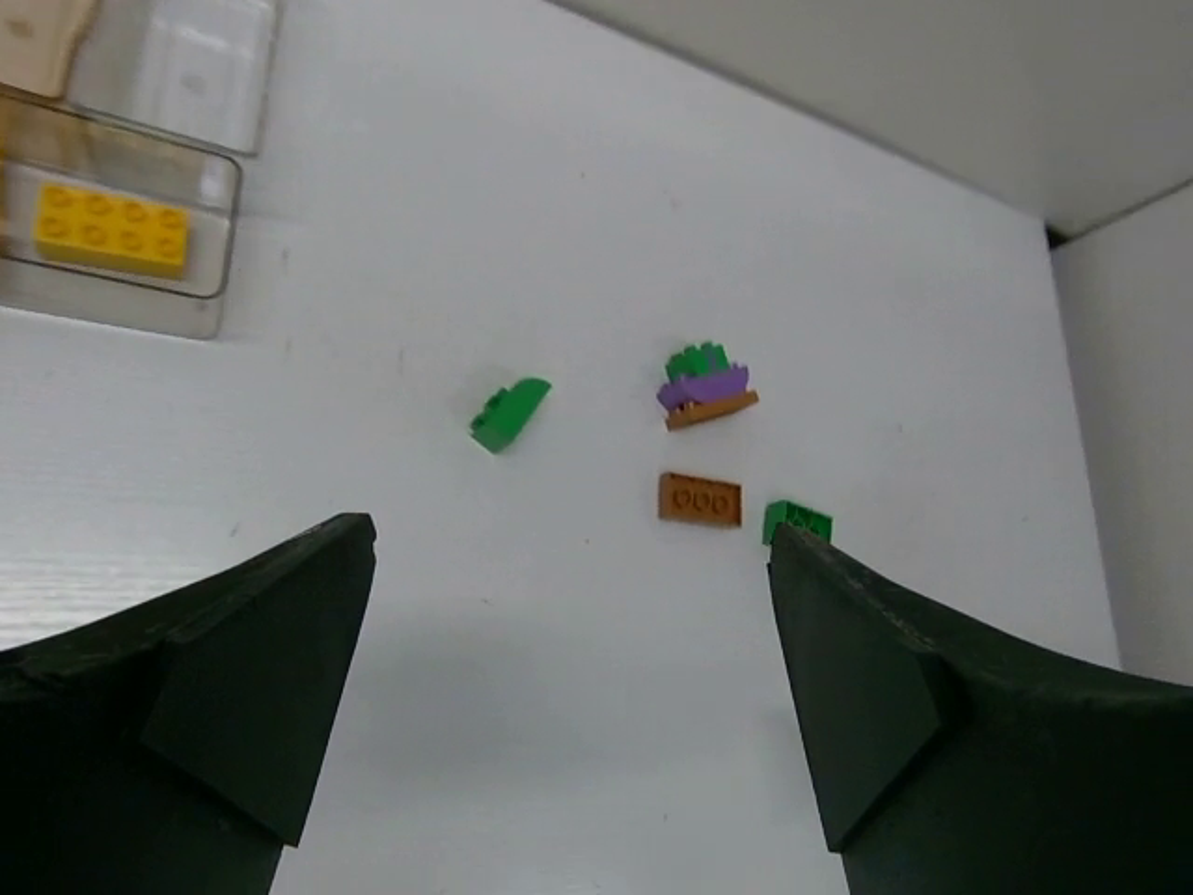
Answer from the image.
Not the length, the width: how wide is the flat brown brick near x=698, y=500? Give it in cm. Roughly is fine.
3
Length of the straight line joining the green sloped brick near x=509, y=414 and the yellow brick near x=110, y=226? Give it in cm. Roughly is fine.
22
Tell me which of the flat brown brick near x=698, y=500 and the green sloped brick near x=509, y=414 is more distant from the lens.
flat brown brick
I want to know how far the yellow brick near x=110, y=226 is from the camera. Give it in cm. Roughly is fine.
36
